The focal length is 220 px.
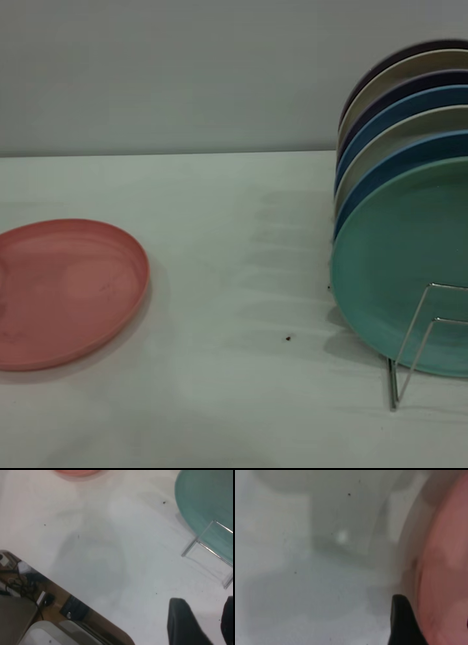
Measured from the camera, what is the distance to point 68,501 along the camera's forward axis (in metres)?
0.474

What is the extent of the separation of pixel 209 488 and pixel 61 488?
0.319 metres

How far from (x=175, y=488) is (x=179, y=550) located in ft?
0.379

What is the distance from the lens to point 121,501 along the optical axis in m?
0.444

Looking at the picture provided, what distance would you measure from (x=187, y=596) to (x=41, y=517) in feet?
1.107

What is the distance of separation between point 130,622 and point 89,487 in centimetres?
28.7

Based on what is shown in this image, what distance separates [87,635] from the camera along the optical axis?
36.29 inches

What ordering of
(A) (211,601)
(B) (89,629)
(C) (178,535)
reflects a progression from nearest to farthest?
(A) (211,601) < (C) (178,535) < (B) (89,629)

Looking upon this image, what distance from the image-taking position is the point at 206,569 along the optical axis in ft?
1.227

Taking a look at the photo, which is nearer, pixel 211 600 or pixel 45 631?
pixel 211 600

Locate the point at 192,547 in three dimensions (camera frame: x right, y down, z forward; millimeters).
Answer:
(136, -20, 388)

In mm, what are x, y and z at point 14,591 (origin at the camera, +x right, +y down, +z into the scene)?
(-646, 206, 1445)

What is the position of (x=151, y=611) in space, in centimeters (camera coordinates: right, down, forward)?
(6.3, 8.9, 37.9)

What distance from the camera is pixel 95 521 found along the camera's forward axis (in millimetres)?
447

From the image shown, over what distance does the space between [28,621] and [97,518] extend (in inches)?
42.05

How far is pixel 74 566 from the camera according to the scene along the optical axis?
43.4 centimetres

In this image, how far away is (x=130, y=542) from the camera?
41.8cm

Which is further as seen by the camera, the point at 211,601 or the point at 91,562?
the point at 91,562

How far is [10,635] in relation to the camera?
116.7 centimetres

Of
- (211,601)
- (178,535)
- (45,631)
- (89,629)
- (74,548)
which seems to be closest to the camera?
(211,601)

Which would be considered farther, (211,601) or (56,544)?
(56,544)

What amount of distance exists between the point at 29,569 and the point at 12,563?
0.632 feet

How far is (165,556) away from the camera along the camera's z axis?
1.298 ft
